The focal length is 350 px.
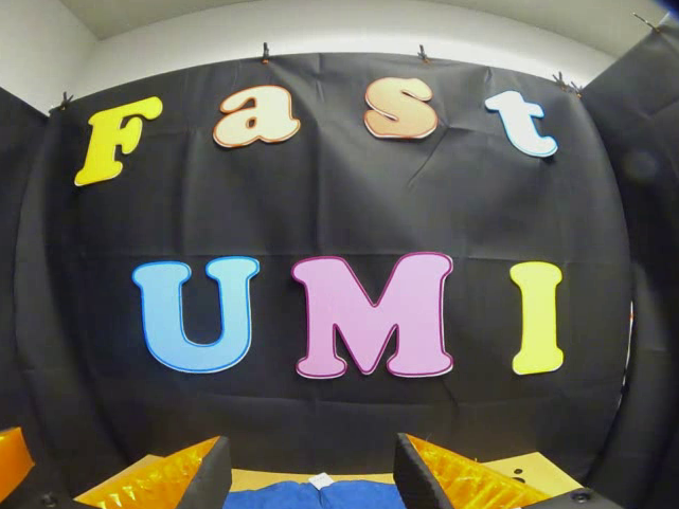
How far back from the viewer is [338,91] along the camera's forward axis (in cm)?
74.3

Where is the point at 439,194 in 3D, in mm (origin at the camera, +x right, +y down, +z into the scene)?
(218, -152, 713)

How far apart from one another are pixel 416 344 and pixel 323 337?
0.665 feet

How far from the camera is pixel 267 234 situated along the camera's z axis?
718 mm

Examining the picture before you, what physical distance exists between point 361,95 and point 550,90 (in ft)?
1.942

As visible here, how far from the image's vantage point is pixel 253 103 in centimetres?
74.4

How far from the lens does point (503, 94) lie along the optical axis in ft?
2.465

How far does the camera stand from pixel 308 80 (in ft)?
2.456

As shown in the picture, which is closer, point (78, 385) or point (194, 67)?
point (78, 385)

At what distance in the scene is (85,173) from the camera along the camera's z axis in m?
0.714

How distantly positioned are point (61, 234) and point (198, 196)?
1.315 feet

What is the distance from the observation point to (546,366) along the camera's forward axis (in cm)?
67.6

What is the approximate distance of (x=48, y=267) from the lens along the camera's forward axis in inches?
24.81

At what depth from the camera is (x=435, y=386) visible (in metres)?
0.689

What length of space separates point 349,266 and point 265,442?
0.528m

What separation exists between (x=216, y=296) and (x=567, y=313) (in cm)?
83.2

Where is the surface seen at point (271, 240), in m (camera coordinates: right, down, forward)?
(-0.144, -0.035, 0.717)

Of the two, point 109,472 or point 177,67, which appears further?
point 177,67

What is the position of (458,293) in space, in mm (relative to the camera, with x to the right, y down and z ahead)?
(257, 89, 697)

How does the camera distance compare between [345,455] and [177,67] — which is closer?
[345,455]

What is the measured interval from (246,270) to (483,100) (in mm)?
763
